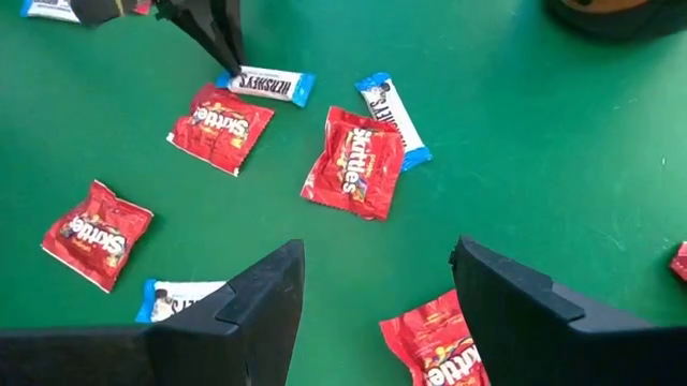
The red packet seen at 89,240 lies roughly 29 cm from the fingertips.
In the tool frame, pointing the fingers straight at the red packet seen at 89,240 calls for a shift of 23 cm to the left and 8 cm down.
